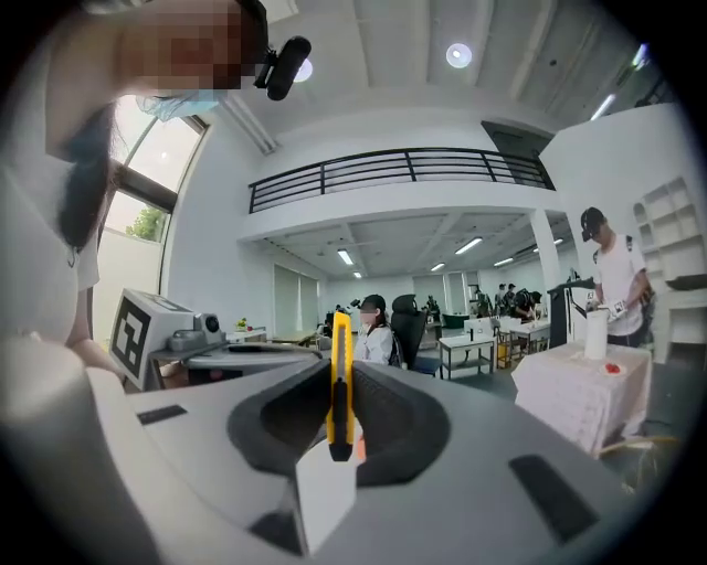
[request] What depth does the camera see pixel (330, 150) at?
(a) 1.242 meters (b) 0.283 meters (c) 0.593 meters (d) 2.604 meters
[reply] (d)
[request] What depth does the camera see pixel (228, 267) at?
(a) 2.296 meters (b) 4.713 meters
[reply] (a)
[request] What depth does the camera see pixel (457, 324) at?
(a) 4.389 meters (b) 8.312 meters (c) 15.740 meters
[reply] (a)
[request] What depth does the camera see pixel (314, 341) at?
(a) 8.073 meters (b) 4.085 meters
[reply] (b)
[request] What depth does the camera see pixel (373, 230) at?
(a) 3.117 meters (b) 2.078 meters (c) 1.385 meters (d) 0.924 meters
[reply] (a)
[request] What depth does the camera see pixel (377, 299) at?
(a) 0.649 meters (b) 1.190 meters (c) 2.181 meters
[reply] (b)
